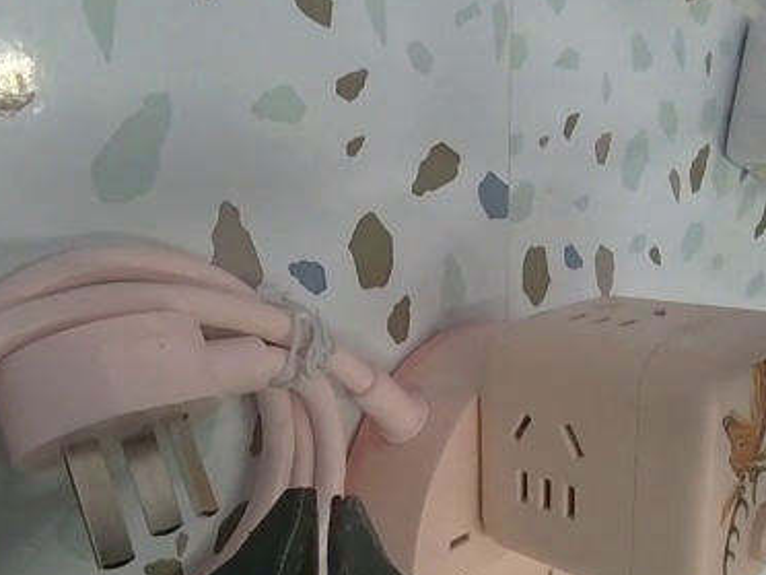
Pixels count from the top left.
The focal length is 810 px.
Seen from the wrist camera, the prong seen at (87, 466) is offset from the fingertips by 38 mm left.
